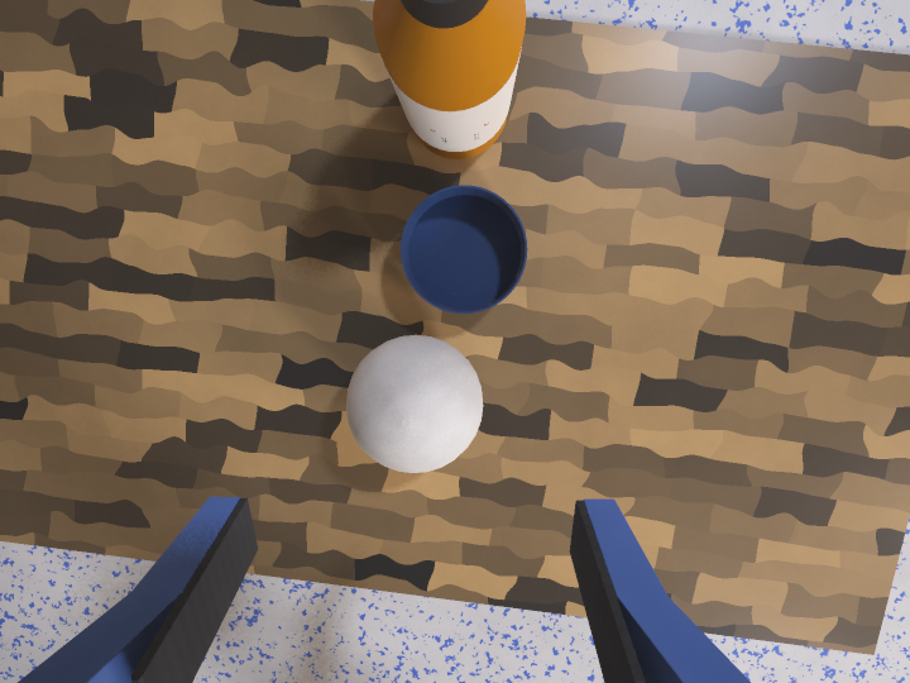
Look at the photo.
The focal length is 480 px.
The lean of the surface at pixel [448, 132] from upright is 0 degrees.
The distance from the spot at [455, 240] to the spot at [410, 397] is 9 cm.
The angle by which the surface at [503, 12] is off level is 61 degrees.
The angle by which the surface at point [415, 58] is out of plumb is 29 degrees.
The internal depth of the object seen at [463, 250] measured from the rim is 2 cm.
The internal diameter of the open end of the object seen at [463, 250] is 6 cm.
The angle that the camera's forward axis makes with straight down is 8 degrees.
